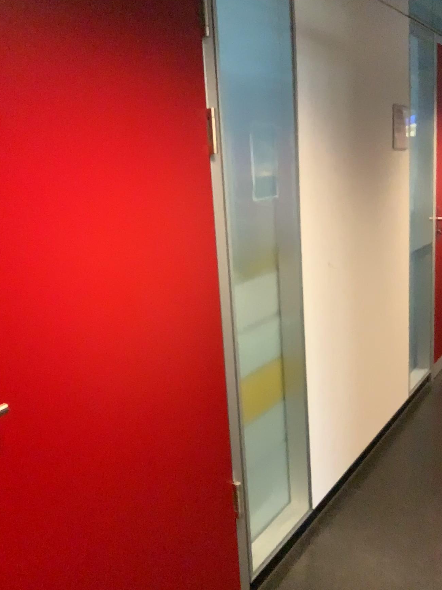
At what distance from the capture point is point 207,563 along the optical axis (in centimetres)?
167

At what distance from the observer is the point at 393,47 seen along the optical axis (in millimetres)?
2660

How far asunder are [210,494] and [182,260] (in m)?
0.73

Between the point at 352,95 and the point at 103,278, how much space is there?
61.7 inches

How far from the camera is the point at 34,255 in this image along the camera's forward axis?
3.56 ft

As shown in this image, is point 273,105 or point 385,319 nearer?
point 273,105

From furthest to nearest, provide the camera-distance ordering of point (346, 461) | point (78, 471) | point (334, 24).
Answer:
point (346, 461) > point (334, 24) > point (78, 471)

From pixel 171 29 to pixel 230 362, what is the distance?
96cm

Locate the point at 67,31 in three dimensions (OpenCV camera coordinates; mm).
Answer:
(-313, -537, 1099)

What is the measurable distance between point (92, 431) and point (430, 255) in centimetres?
281

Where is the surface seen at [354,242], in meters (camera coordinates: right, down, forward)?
(0.60, -0.23, 2.44)

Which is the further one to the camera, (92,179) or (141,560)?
(141,560)

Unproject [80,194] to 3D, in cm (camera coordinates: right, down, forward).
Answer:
(-30, -22, 117)

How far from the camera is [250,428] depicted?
2000mm

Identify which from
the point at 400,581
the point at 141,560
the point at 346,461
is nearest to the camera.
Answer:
the point at 141,560

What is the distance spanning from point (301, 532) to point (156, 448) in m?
1.09

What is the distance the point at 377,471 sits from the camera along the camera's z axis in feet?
8.65

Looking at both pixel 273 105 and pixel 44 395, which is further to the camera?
pixel 273 105

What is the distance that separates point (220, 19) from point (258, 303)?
949 millimetres

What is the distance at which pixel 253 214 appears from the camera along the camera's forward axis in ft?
6.50

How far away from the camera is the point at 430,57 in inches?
125

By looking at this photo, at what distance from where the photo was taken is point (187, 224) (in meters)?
1.47

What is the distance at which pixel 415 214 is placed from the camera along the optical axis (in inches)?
133
